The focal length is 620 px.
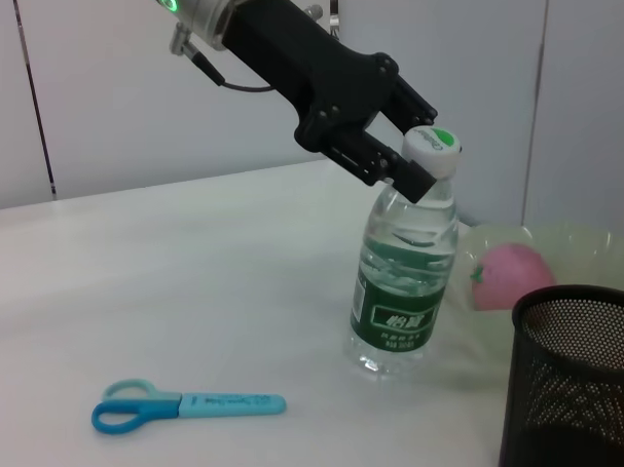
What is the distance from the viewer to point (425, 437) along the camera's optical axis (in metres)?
0.386

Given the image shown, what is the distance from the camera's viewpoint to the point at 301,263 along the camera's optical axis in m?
0.623

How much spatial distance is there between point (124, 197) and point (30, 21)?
9.23 inches

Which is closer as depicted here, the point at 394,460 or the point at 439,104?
the point at 394,460

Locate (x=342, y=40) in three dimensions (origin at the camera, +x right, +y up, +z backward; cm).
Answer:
(4.3, 27.2, -88.2)

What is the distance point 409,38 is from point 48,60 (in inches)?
17.16

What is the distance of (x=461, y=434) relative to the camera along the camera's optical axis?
0.388m

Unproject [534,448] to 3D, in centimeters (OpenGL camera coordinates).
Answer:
(11.1, -10.8, -31.3)

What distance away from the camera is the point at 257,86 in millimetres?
874

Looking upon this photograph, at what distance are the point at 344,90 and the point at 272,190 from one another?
1.627ft

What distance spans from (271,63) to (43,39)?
0.525 m

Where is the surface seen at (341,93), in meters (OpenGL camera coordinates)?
(0.017, 0.078, -0.346)

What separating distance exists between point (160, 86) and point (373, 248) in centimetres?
54.8

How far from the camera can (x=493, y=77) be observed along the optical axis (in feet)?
2.036

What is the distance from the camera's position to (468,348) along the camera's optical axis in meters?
0.475

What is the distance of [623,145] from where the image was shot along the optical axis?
1.643 ft

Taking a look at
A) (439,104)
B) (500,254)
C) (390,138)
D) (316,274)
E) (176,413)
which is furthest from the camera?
(390,138)

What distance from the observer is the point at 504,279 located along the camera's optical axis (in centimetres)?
47.7

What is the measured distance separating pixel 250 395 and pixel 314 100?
20.0 cm

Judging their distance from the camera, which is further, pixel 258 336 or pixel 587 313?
pixel 258 336

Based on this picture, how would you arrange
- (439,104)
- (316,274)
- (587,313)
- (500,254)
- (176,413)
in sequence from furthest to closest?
1. (439,104)
2. (316,274)
3. (500,254)
4. (176,413)
5. (587,313)

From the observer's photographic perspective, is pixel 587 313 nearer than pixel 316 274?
Yes

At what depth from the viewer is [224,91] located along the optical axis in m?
0.864
